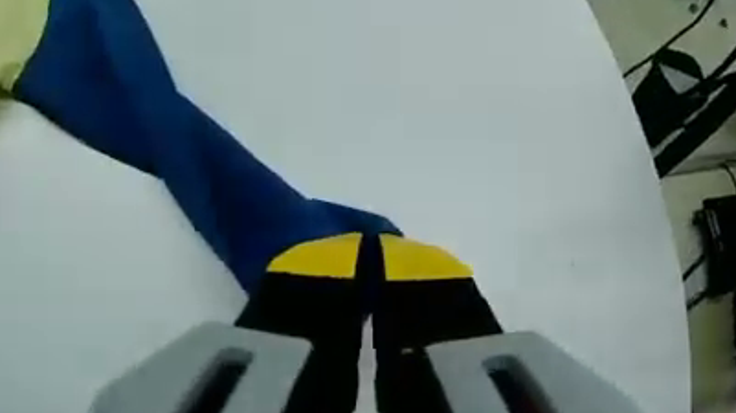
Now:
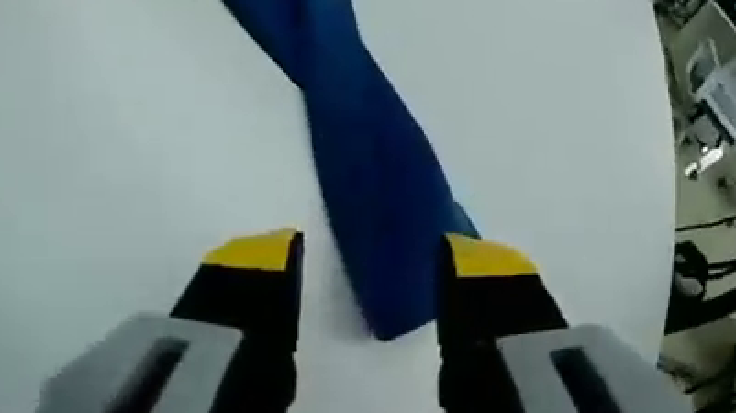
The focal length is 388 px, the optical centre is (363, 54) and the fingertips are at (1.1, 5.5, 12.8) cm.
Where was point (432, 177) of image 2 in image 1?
[279, 191]
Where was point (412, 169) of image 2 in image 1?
[257, 195]
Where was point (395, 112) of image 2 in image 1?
[227, 152]
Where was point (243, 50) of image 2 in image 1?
[101, 169]
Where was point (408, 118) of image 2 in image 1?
[240, 150]
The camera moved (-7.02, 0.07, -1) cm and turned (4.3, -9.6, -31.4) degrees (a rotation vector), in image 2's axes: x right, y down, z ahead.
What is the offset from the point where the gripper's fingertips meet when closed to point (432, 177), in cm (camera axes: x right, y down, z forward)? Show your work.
In image 1: (279, 191)
Lens distortion: small
With the camera's turn undone = (279, 191) rotated by (-4.3, 9.6, 31.4) degrees = (275, 171)
Shift in x = 275 − 432 = -157 px
Pixels from centre = 275 − 363 = -88 px
Depth = (focal length × move right − pixels from centre × move ahead) ÷ shift = (388 × (-7.02) − (-88) × (-1)) ÷ (-157) = (-2723.76 − 88) ÷ (-157) = -2811.76 ÷ (-157) = 17.9 cm
Right of the camera ≈ 3.3 cm
Down from the camera ≈ 6.0 cm
Offset = (right, down, depth) − fingertips = (3.3, 6.0, 17.9) − (1.1, 5.5, 12.8) = (2.2, 0.5, 5.1) cm
Would closing now pinch that exact spot? no
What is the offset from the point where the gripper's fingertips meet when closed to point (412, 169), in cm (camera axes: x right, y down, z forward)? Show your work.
In image 1: (257, 195)
Lens distortion: small
With the camera's turn undone = (257, 195) rotated by (-4.3, 9.6, 31.4) degrees = (256, 162)
Shift in x = 256 − 412 = -156 px
Pixels from centre = 256 − 363 = -107 px
Depth = (focal length × move right − pixels from centre × move ahead) ÷ shift = (388 × (-7.02) − (-107) × (-1)) ÷ (-156) = (-2723.76 − 107) ÷ (-156) = -2830.76 ÷ (-156) = 18.1 cm
Right of the camera ≈ 2.3 cm
Down from the camera ≈ 5.6 cm
Offset = (right, down, depth) − fingertips = (2.3, 5.6, 18.1) − (1.1, 5.5, 12.8) = (1.2, 0.1, 5.3) cm
Would closing now pinch that exact spot? no
